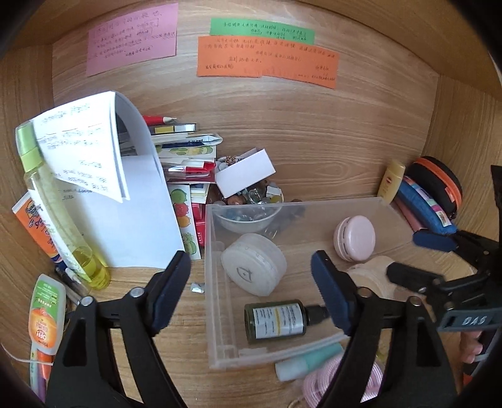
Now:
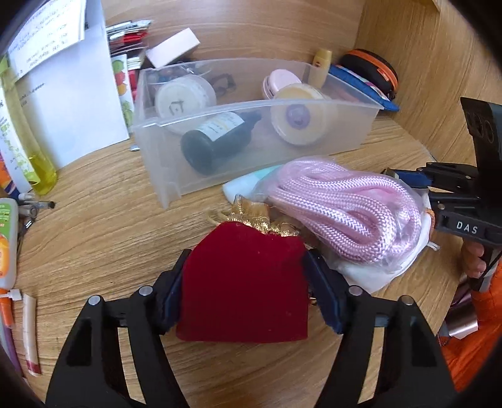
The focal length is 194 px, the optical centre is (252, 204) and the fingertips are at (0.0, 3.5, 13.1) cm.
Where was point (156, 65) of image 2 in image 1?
[224, 193]
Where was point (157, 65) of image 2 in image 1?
[225, 193]
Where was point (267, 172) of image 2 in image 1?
[317, 360]
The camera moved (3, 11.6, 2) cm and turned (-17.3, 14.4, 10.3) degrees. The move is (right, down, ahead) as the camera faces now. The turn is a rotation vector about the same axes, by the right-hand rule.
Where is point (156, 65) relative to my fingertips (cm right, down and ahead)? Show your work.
Same point in image 1: (224, 193)
Lens distortion: too large to triangulate
Depth by eye ≈ 18.7 cm
Right of the camera ≈ -13.0 cm
Down from the camera ≈ -18.7 cm
From the fingertips = (right, down, depth) − fingertips = (-13.0, -18.7, 18.7) − (0.0, 3.5, 13.1) = (-13.0, -22.2, 5.6) cm
Between the fingers? no
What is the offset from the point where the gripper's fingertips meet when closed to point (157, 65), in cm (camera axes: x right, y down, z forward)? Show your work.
Same point in image 1: (225, 193)
Lens distortion: too large to triangulate
Depth by eye ≈ 18.7 cm
Right of the camera ≈ -12.8 cm
Down from the camera ≈ -18.7 cm
From the fingertips = (right, down, depth) − fingertips = (-12.8, -18.7, 18.7) − (0.0, 3.5, 13.1) = (-12.8, -22.2, 5.6) cm
Between the fingers? no
